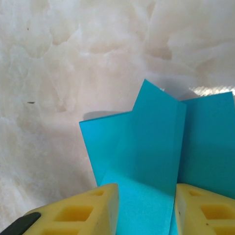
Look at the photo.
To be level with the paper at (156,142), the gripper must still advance 0.010 m.
